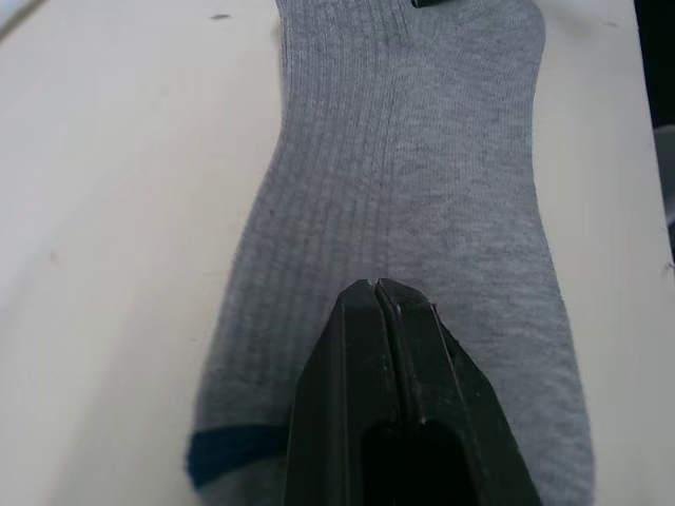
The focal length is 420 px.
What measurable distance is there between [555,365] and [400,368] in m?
0.04

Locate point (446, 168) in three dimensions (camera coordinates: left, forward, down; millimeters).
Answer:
(-30, 112, -22)

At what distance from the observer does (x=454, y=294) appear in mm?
95

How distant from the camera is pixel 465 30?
139 mm

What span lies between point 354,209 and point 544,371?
5.7 cm

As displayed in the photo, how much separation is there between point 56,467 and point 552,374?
0.364ft

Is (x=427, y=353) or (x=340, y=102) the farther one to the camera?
(x=340, y=102)

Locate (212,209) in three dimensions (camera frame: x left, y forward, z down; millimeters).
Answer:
(36, 123, -12)

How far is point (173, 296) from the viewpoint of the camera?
0.361 ft

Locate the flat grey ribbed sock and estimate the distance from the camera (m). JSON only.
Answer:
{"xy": [422, 190], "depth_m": 0.109}

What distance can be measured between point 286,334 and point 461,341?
0.04 m

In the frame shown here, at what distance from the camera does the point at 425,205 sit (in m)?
0.11

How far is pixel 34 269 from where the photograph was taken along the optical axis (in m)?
0.12

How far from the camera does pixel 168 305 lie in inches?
4.29

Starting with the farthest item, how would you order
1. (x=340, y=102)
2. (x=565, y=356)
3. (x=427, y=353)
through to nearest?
(x=340, y=102)
(x=565, y=356)
(x=427, y=353)

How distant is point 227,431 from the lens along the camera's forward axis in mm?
78

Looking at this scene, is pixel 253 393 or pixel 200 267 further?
pixel 200 267

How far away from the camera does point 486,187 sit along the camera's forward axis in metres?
0.11
